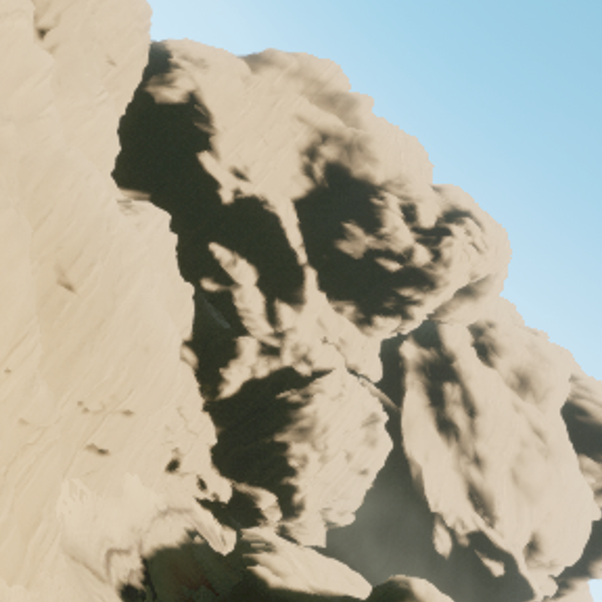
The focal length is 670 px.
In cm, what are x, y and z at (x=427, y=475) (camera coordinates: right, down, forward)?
(1170, 1673, 7318)

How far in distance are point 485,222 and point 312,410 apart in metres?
25.9

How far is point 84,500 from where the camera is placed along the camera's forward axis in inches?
1483

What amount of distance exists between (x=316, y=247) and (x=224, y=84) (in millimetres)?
17782

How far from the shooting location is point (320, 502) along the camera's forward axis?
66.2 metres

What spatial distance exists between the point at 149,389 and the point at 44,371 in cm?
1224

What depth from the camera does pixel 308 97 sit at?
72700mm

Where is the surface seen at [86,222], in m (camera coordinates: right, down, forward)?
(-10.35, -3.81, 30.90)

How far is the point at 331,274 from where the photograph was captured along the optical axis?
6369 centimetres

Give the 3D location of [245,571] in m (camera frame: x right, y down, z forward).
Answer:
(-3.49, 15.09, 40.31)

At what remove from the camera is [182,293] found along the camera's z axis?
5435 cm

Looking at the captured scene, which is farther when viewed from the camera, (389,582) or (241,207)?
(241,207)

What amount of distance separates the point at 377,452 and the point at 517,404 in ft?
88.3

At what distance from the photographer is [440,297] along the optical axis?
66491mm

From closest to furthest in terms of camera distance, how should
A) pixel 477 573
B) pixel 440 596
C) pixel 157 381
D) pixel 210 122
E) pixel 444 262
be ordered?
pixel 440 596 → pixel 157 381 → pixel 210 122 → pixel 444 262 → pixel 477 573

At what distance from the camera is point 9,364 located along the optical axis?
16.7m

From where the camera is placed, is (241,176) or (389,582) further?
(241,176)

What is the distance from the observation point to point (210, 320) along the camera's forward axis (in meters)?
62.3

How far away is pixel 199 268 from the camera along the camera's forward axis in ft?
198

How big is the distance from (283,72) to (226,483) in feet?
139

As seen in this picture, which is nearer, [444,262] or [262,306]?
[262,306]

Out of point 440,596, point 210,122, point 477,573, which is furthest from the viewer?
point 477,573

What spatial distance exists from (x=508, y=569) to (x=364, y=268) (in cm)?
3193
